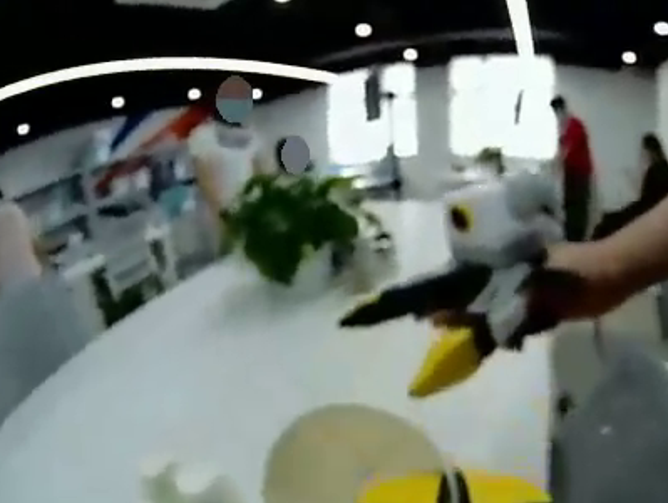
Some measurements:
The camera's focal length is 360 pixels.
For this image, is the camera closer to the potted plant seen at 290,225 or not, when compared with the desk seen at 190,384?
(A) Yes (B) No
B
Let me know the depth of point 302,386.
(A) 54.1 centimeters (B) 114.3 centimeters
A
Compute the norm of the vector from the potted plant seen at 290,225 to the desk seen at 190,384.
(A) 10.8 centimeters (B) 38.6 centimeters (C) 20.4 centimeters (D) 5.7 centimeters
B
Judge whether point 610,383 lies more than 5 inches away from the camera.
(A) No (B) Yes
B
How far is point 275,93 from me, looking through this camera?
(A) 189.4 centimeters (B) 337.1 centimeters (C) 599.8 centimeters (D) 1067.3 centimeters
C
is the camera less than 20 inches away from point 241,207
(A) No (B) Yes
A
